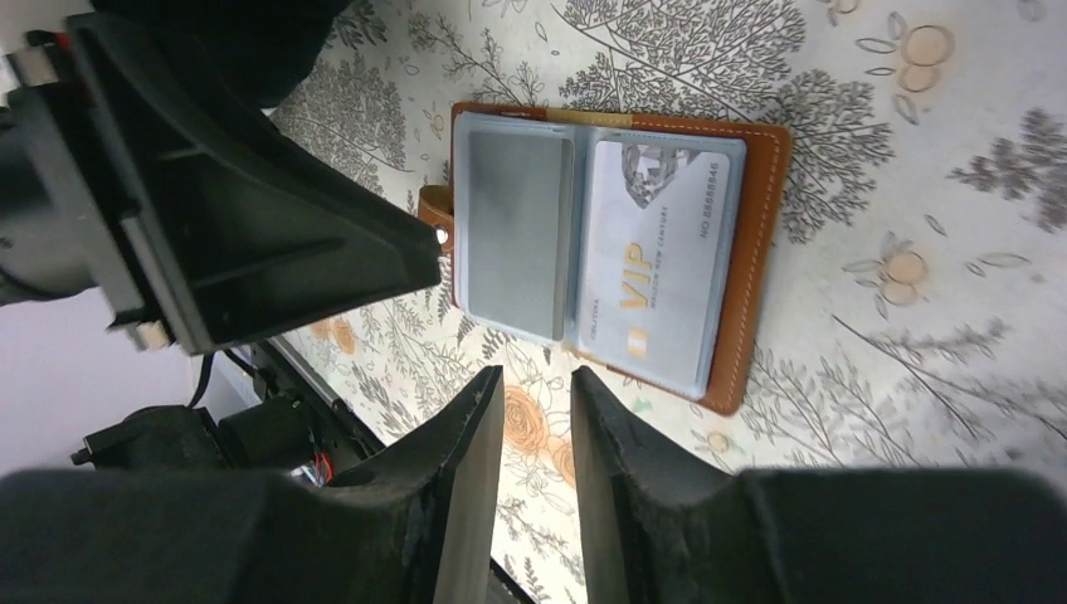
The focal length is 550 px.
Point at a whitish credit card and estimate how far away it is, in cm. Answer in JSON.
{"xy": [657, 188], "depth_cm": 19.2}
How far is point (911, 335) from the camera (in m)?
0.162
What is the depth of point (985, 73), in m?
0.136
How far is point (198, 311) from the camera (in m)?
0.170
